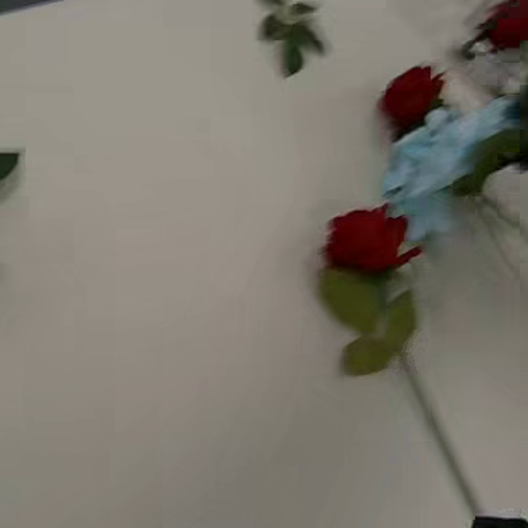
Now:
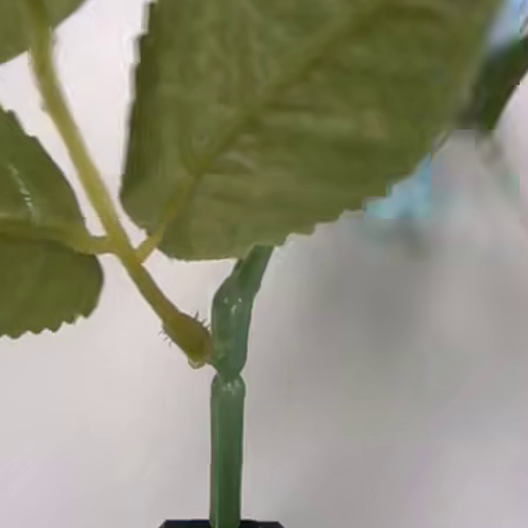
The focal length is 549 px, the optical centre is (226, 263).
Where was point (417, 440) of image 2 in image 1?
[440, 363]
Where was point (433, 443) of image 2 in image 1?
[450, 366]
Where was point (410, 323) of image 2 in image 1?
[432, 301]
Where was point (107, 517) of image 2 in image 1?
[285, 366]
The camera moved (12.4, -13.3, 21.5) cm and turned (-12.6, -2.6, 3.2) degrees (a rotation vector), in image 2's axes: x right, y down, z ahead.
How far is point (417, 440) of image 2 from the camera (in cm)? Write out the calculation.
Same point in image 1: (440, 363)
Lens distortion: small
With the camera's turn undone = (440, 363) rotated by (12.6, 2.6, -3.2) degrees = (468, 229)
Disparity in y = 229 - 440 = -211 px
Pixels from centre = 229 - 263 = -34 px
Depth = (focal length * move down - pixels from centre * move ahead) / disparity = (549 * (-13.3) - (-34) * 21.5) / (-211) = (-7301.7 - (-731)) / (-211) = -6570.7 / (-211) = 31.1 cm
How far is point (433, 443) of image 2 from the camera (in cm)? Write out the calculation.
Same point in image 1: (450, 366)
Lens distortion: small
With the camera's turn undone = (450, 366) rotated by (12.6, 2.6, -3.2) degrees = (478, 232)
Disparity in y = 232 - 443 = -211 px
Pixels from centre = 232 - 263 = -31 px
Depth = (focal length * move down - pixels from centre * move ahead) / disparity = (549 * (-13.3) - (-31) * 21.5) / (-211) = (-7301.7 - (-666.5)) / (-211) = -6635.2 / (-211) = 31.4 cm
